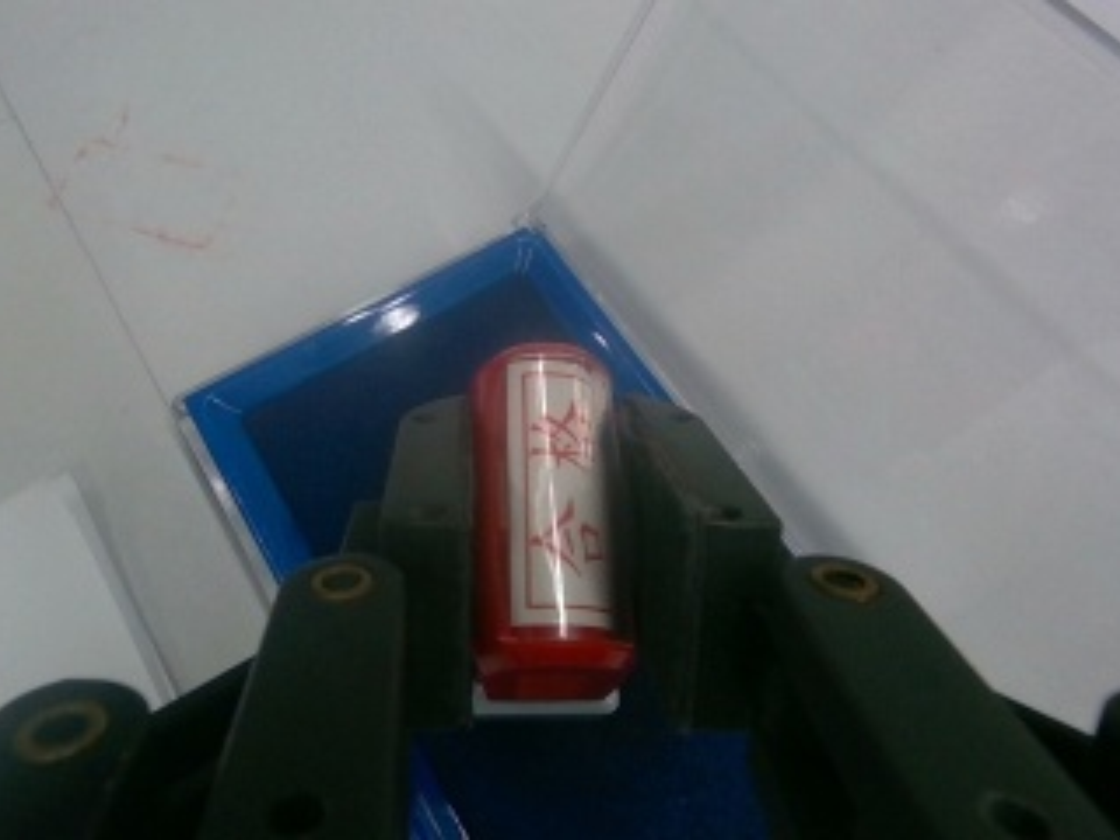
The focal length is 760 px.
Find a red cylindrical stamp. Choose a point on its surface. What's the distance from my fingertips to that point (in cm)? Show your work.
Where the fingertips would meet: pixel (538, 463), depth ≈ 11.2 cm
Red cylindrical stamp: pixel (554, 652), depth ≈ 8.3 cm
Ahead = object depth − fingertip depth = 8.3 − 11.2 = -2.9 cm
Right of the fingertips ≈ 0.0 cm
Down from the fingertips ≈ 1.9 cm
Total distance = √(ahead² + right² + down²) = √((-2.9)² + 0.0² + 1.9²) = 3.5 cm
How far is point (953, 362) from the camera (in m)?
0.176
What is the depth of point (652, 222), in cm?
18.9
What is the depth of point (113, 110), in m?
0.198
